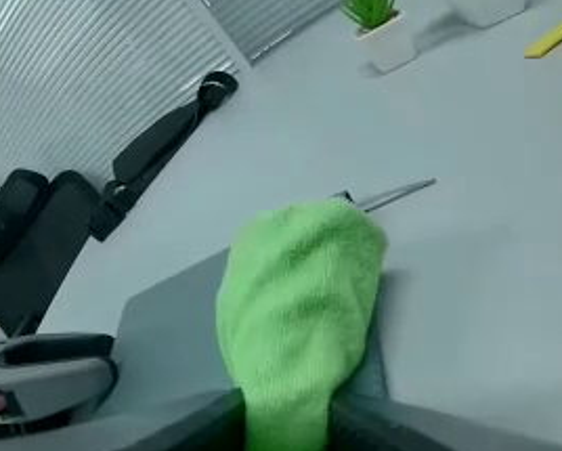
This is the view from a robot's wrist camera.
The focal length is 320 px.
(1) Point x=340, y=120 is how far from the notebook at x=152, y=303?
Solution: 8.9 inches.
(2) Depth to the notebook at x=152, y=303, please.
Solution: 9.3 inches.
(3) Looking at this photo, what's the depth of point x=219, y=13?
Solution: 29.0 inches.
(4) Report the depth value at the cloth at x=296, y=303.
Solution: 4.1 inches.
(5) Determine the distance from point x=219, y=13 to the cloth at x=296, y=303.
Solution: 34.4 inches.
(6) From point x=80, y=317, how far is point x=269, y=426?
Solution: 14.9 inches.
